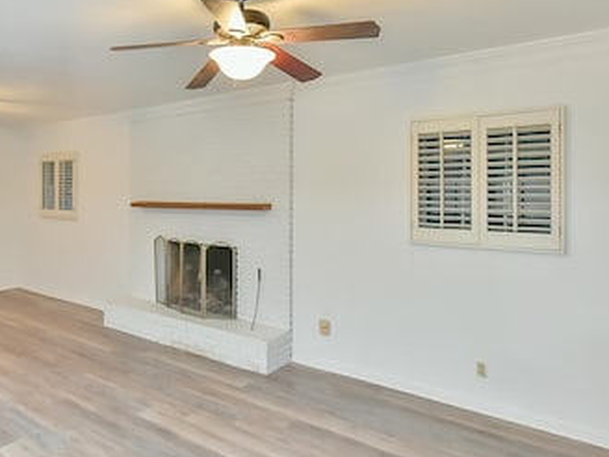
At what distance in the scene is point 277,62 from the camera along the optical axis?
2.46m

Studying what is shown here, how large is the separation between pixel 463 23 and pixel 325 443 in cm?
257

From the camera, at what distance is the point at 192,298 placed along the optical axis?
519 cm

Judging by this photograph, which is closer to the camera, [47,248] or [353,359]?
[353,359]

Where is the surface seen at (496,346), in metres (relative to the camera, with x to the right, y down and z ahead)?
(1.21, 0.75, 3.84)

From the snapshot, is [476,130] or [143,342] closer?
[476,130]

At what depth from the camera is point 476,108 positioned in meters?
3.75

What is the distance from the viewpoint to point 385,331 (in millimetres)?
4216

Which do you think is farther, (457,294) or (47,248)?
(47,248)

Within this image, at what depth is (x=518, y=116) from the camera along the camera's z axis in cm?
360

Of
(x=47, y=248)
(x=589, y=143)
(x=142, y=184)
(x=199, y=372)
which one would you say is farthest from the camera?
(x=47, y=248)

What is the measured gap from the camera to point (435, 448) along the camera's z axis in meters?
3.34

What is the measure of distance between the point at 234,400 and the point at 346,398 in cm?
81

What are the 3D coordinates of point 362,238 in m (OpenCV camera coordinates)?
(0.41, 0.06, 4.24)

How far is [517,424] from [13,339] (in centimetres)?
426

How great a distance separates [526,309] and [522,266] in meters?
0.27

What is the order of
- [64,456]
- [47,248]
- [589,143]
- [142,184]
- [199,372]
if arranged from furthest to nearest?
[47,248] → [142,184] → [199,372] → [589,143] → [64,456]

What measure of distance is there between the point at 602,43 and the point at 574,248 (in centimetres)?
123

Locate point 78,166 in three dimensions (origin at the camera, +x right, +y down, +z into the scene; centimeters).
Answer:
(-295, -80, 607)

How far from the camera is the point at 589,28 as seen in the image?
10.8ft

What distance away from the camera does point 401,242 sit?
161 inches

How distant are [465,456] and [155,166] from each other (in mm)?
3843

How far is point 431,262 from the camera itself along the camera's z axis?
4.00 meters
